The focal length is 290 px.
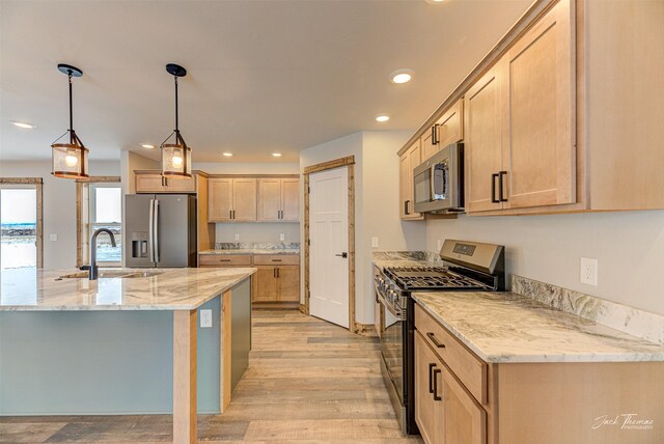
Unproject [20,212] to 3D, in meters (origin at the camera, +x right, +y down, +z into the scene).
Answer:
(-5.61, -0.18, 5.20)

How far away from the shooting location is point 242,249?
5.14 m

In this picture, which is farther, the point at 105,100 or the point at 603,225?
the point at 105,100

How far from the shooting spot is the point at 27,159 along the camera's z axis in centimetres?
500

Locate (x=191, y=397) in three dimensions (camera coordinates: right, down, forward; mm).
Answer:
(-780, 976, 1602)

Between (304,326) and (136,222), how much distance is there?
2883 mm

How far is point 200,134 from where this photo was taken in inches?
144

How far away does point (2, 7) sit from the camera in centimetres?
153

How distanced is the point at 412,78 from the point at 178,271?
8.71 feet

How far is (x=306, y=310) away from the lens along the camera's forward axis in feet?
14.2

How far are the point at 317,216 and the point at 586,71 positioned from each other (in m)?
3.36

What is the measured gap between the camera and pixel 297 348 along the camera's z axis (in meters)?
3.16

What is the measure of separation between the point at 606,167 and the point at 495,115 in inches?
24.1

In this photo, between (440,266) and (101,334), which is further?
(440,266)

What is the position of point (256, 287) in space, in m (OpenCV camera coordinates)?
(-1.19, 1.04, 4.57)

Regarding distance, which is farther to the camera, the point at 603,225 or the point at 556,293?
the point at 556,293

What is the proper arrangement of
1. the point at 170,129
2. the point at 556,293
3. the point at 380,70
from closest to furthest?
the point at 556,293 → the point at 380,70 → the point at 170,129

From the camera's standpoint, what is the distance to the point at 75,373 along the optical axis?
1.99 m

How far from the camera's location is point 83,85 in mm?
2375

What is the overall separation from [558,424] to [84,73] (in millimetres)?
3416

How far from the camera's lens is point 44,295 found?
1718 millimetres

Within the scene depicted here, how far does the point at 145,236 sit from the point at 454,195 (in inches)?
168

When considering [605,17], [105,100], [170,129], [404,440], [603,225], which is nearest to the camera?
[605,17]
